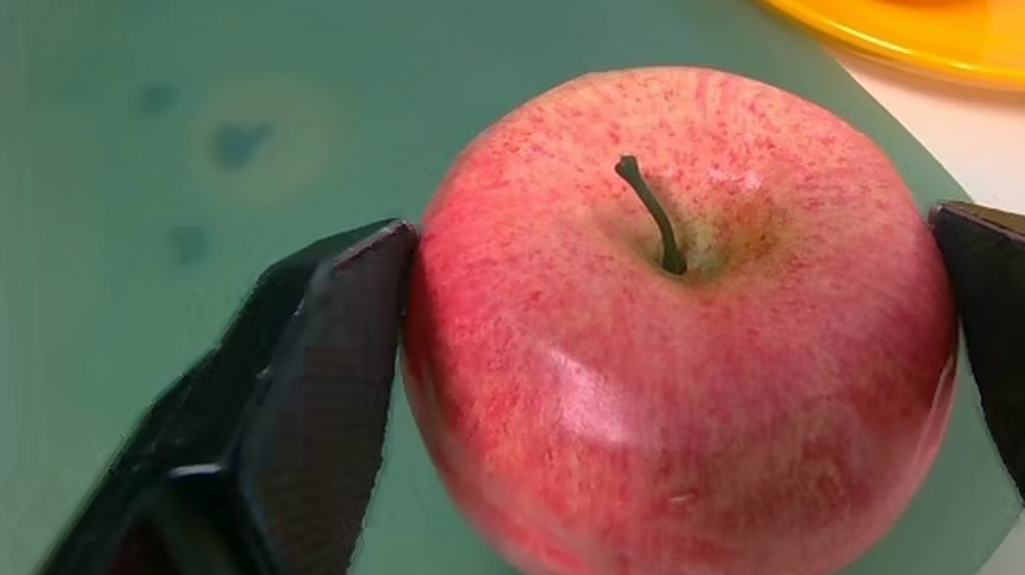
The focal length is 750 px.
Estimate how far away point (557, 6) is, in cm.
23.2
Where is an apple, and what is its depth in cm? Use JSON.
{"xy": [680, 321], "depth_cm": 7.9}
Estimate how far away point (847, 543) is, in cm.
7.9
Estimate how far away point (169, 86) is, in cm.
20.8
